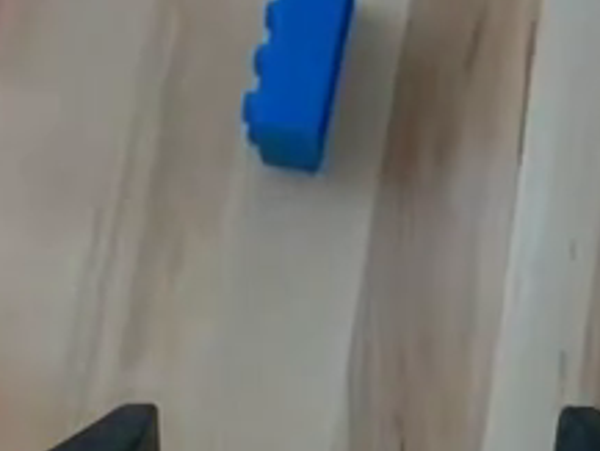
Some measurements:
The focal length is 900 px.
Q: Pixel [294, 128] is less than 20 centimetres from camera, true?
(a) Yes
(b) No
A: (b) No
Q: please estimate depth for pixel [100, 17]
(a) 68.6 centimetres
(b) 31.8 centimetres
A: (b) 31.8 centimetres
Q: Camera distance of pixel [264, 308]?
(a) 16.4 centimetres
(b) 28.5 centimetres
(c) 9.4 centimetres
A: (b) 28.5 centimetres
